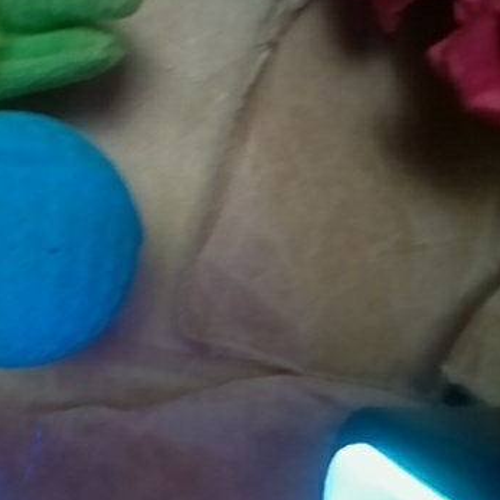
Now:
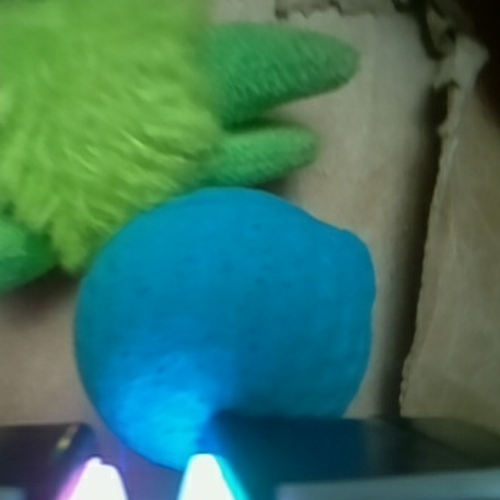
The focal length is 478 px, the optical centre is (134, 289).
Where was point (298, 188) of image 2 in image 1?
[136, 80]
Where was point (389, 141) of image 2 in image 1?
[231, 45]
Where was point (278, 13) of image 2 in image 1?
out of view
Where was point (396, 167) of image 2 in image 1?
[233, 73]
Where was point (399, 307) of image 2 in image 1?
[210, 207]
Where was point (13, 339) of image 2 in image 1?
out of view
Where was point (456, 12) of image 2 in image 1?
out of view
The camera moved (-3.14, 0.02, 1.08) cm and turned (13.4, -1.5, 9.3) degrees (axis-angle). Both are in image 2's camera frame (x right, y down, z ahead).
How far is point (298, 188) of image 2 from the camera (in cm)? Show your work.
Match in image 1: (136, 80)
Lens distortion: small
Without the rotation = (136, 80) rotated by (-13.4, 1.5, -9.3) degrees = (125, 204)
Parallax in x = 125 - 298 = -173 px
Pixels from centre = 125 - 134 = -9 px
Depth = (focal length * move right - pixels from centre * move ahead) / parallax = (478 * (-3.14) - (-9) * 1.08) / (-173) = (-1500.92 - (-9.72)) / (-173) = -1491.2 / (-173) = 8.6 cm
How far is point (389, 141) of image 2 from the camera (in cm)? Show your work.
Match in image 1: (231, 45)
Lens distortion: too large to triangulate
Estimated depth: about 8.3 cm
